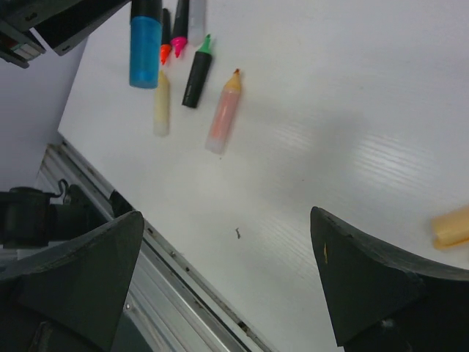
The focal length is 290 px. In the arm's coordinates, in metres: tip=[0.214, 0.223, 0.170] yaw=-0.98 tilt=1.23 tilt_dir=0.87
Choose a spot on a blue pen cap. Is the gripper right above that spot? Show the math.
Blue pen cap: at (145, 12)
Spot straight below the gripper: (329, 231)
Error right in the image: about -0.013 m
Error up in the image: about 0.098 m
Image right, in the arm's axes = (cos(yaw), sin(yaw)) = (cos(-0.98), sin(-0.98)) = (0.557, -0.830)
Image up, in the arm's axes = (-sin(yaw), cos(yaw)) = (0.830, 0.557)
Move = error right * image right + error up * image up = -0.013 * (0.557, -0.830) + 0.098 * (0.830, 0.557) = (0.074, 0.065) m
New position = tip + move = (0.214, 0.223) + (0.074, 0.065) = (0.288, 0.288) m
Length of the move = sqrt(0.074^2 + 0.065^2) = 0.098 m
Lined up (within 0.02 m)? 0.098 >= 0.02, so no
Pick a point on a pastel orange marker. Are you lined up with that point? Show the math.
Pastel orange marker: at (230, 95)
Spot straight below the gripper: (329, 231)
Error right in the image: about -0.096 m
Error up in the image: about 0.160 m
Image right, in the arm's axes = (cos(yaw), sin(yaw)) = (cos(-0.98), sin(-0.98)) = (0.557, -0.830)
Image up, in the arm's axes = (-sin(yaw), cos(yaw)) = (0.830, 0.557)
Move = error right * image right + error up * image up = -0.096 * (0.557, -0.830) + 0.160 * (0.830, 0.557) = (0.079, 0.169) m
New position = tip + move = (0.214, 0.223) + (0.079, 0.169) = (0.293, 0.392) m
Length of the move = sqrt(0.079^2 + 0.169^2) = 0.187 m
Lined up (within 0.02 m)? 0.187 >= 0.02, so no
